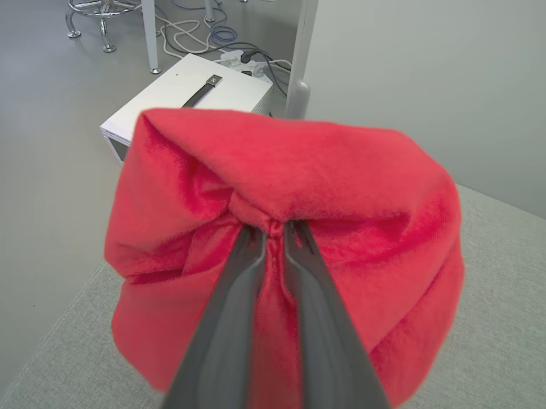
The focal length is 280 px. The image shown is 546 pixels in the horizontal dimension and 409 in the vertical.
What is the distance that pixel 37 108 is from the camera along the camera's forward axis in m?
0.835

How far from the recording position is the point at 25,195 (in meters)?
0.688

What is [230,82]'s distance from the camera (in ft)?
2.274

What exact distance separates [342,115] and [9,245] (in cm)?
83.7

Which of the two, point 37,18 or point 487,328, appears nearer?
point 487,328

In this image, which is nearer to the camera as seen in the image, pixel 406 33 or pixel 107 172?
pixel 406 33

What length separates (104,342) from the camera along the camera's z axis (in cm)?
22.1

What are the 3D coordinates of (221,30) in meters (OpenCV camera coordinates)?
(-0.217, -0.740, 1.131)

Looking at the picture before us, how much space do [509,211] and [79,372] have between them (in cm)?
46.8

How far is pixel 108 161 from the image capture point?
761mm

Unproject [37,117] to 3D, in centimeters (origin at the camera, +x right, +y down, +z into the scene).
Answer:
(-74.3, -27.6, 81.9)

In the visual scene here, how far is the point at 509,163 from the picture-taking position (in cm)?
50.3

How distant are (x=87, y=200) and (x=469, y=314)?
0.802m

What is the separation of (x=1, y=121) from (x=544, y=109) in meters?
1.328

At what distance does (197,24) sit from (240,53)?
1.066ft

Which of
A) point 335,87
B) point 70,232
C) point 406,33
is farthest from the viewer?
point 70,232

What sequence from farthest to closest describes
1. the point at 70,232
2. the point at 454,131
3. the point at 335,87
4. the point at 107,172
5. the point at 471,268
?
the point at 107,172 > the point at 70,232 > the point at 335,87 > the point at 454,131 > the point at 471,268

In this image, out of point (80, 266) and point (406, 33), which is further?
point (80, 266)

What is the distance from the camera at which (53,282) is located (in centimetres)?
59.4

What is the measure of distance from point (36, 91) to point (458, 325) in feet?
4.104

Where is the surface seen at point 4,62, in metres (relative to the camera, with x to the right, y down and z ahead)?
(-1.001, -0.530, 0.933)

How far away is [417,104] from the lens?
0.508 m

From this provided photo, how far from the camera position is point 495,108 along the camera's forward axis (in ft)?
1.472
